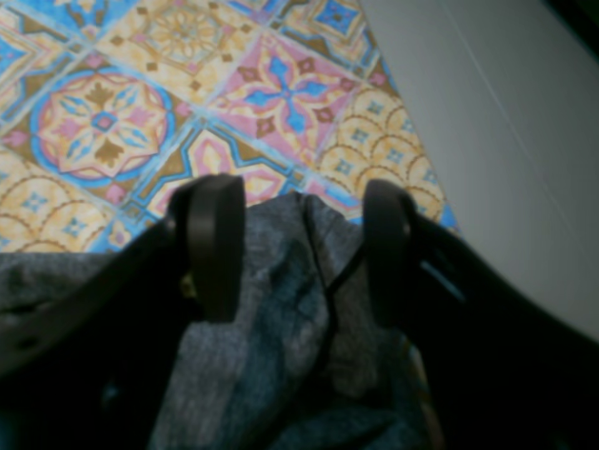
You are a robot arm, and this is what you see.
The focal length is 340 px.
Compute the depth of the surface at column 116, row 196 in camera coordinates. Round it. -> Somewhere near 20 centimetres.
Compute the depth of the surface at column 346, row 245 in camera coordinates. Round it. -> Somewhere near 18 centimetres.
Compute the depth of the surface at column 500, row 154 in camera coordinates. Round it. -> Somewhere near 25 centimetres.
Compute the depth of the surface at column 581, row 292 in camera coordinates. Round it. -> Somewhere near 22 centimetres.
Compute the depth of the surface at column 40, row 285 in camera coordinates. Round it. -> Somewhere near 15 centimetres.
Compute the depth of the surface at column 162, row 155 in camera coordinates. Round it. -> Somewhere near 21 centimetres.
